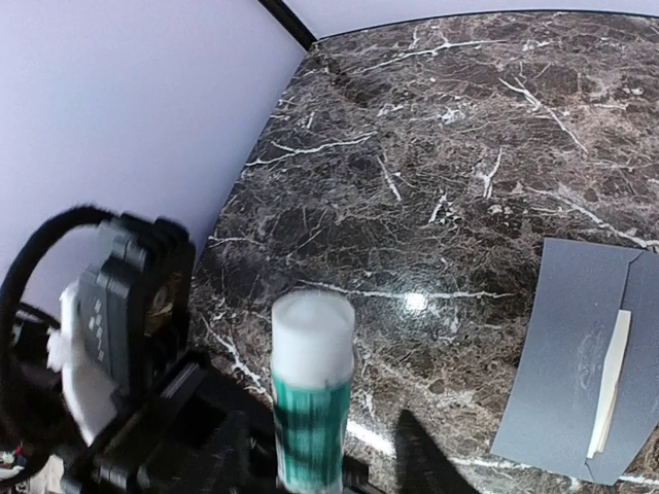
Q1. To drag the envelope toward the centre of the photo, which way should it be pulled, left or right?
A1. left

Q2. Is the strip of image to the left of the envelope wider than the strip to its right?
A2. yes

